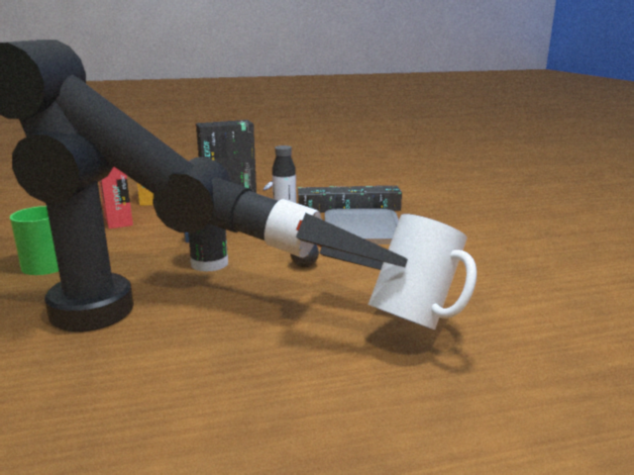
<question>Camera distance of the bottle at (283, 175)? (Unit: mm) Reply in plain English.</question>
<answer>The bottle at (283, 175) appears at a camera distance of 1002 millimetres.</answer>
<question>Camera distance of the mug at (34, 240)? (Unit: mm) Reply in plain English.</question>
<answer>The mug at (34, 240) appears at a camera distance of 777 millimetres.</answer>
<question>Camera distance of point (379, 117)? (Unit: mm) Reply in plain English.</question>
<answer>Point (379, 117) appears at a camera distance of 2035 millimetres.</answer>
